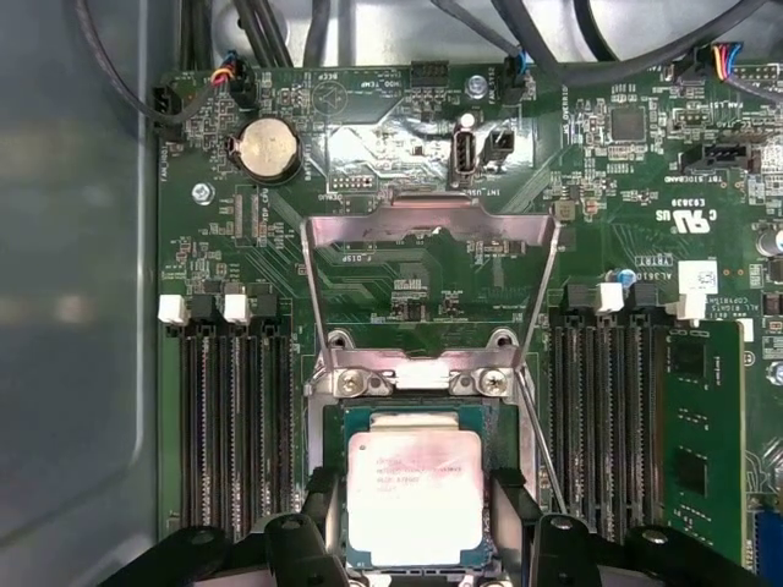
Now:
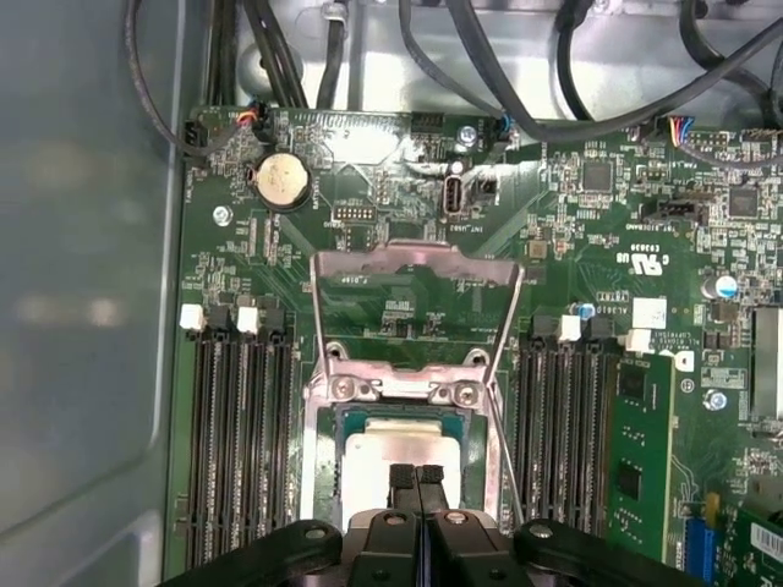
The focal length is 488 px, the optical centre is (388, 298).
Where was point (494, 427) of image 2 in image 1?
[527, 418]
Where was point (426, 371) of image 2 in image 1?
[445, 357]
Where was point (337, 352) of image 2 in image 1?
[341, 342]
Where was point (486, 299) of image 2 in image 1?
[508, 271]
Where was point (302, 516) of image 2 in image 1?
hidden
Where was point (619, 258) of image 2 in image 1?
[659, 216]
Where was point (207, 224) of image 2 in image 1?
[186, 204]
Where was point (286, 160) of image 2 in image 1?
[272, 126]
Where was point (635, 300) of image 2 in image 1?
[680, 263]
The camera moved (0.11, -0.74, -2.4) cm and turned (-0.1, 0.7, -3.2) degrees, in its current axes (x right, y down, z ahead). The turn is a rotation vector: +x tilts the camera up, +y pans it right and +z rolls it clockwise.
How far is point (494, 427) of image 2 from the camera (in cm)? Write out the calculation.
In image 1: (527, 418)
Lens distortion: small
With the camera's turn undone = (527, 418) rotated by (0.1, -0.7, 3.2) degrees = (514, 424)
Disparity in x = 514 - 494 = 20 px
Pixels from centre = 514 - 388 = 126 px
Depth = (focal length · move right - pixels from centre · move ahead) / disparity = (488 · 0.11 - 126 · (-2.4)) / 20 = (53.68 - (-302.4)) / 20 = 356.08 / 20 = 17.8 cm
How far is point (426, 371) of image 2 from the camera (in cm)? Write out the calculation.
In image 1: (445, 357)
Lens distortion: small
With the camera's turn undone = (445, 357) rotated by (0.1, -0.7, 3.2) degrees = (436, 359)
Disparity in y = 359 - 371 = -12 px
Pixels from centre = 359 - 298 = 61 px
Depth = (focal length · move down - pixels from centre · move ahead) / disparity = (488 · (-0.74) - 61 · (-2.4)) / (-12) = (-361.12 - (-146.4)) / (-12) = -214.72 / (-12) = 17.9 cm
